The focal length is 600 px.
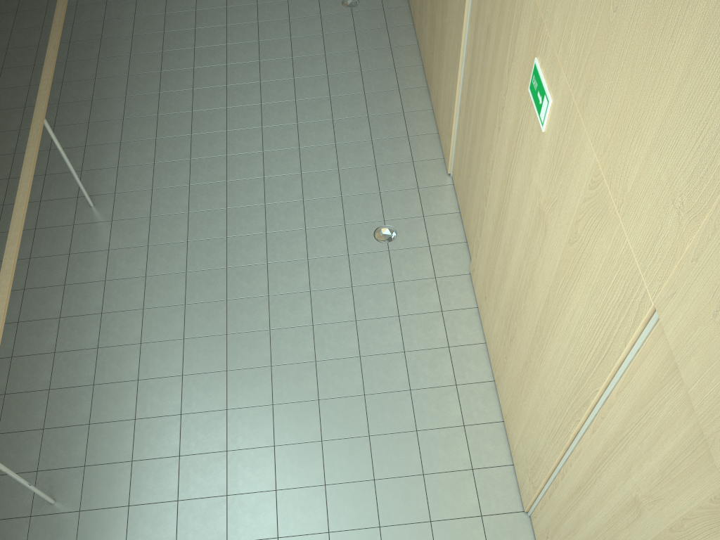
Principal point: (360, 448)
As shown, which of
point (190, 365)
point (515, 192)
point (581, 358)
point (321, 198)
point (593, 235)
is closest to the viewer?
point (593, 235)

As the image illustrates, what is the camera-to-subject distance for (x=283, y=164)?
17.1 feet

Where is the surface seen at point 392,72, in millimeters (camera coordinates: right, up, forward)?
(311, 3580, 5677)

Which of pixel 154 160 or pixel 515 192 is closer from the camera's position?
pixel 515 192

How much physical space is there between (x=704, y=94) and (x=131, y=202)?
4689 millimetres

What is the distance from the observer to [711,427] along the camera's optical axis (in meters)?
1.68

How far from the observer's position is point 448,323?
441cm

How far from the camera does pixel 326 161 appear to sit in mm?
5199

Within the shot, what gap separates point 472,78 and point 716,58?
2.94m

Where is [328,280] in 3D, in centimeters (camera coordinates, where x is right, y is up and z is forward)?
(-25, 130, 463)

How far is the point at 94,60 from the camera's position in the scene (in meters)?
5.96

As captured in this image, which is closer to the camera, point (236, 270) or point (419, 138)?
point (236, 270)

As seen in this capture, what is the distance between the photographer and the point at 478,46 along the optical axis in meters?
3.78

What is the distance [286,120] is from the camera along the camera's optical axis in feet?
17.9

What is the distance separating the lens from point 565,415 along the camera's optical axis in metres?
2.83

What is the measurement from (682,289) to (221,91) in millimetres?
5383

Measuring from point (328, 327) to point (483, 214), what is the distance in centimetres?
133

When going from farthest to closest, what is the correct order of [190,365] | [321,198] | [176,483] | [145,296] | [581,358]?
[321,198] → [145,296] → [190,365] → [176,483] → [581,358]

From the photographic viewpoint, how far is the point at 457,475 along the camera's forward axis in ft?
12.8

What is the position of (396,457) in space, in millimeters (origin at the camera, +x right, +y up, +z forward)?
(245, -57, 3967)

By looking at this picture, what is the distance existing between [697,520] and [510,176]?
7.44 ft

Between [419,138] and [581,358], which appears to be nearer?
[581,358]

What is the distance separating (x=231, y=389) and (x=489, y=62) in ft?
8.61
